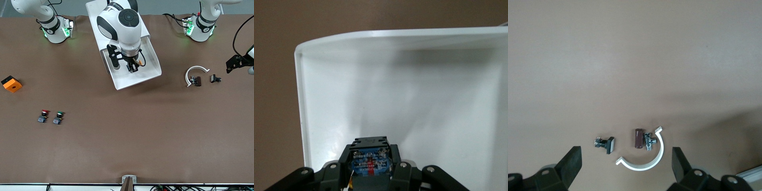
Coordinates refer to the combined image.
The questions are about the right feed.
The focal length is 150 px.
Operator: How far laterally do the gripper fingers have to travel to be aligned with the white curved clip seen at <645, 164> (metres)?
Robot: right: 0.041
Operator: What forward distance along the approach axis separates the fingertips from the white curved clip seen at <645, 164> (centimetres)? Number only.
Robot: 36.4
